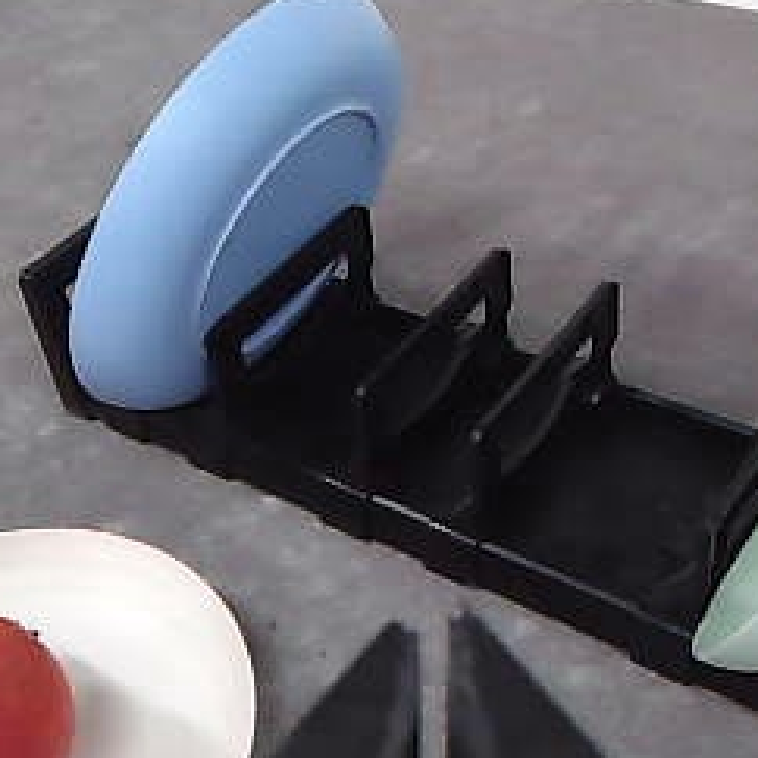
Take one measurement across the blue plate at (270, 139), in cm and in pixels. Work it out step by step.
Actual size ≈ 18.7 cm
Edge pixels: (75, 370), (384, 20)
Apparent size = √((384 − 75)² + (370 − 20)²) = 467 px
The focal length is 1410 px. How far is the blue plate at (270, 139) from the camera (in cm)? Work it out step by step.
Depth = focal length × actual size ÷ apparent size = 1410 × 18.7 ÷ 467 = 56.5 cm
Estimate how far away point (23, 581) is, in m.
0.555
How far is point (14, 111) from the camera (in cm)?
88.2
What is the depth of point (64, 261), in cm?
61.8
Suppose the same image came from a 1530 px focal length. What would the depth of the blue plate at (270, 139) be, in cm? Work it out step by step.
Depth = focal length × actual size ÷ apparent size = 1530 × 18.7 ÷ 467 = 61.3 cm
